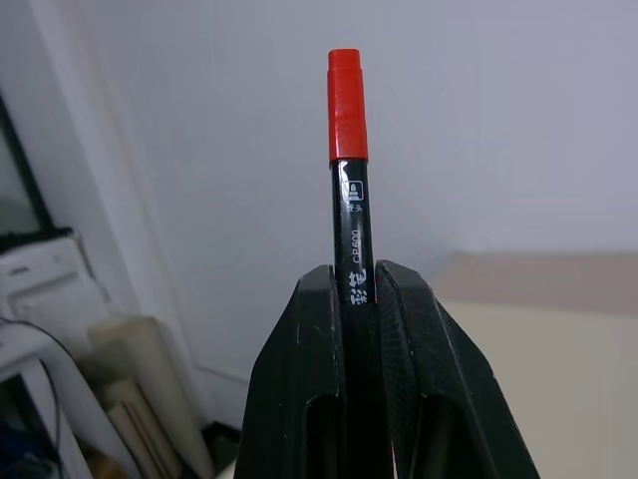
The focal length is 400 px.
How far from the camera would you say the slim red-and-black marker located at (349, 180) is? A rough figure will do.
103 millimetres

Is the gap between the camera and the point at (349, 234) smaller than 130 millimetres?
Yes

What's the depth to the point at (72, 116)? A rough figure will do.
1003 millimetres

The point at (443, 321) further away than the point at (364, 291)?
No

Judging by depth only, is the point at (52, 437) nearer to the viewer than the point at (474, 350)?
No

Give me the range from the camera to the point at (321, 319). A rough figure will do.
71 millimetres

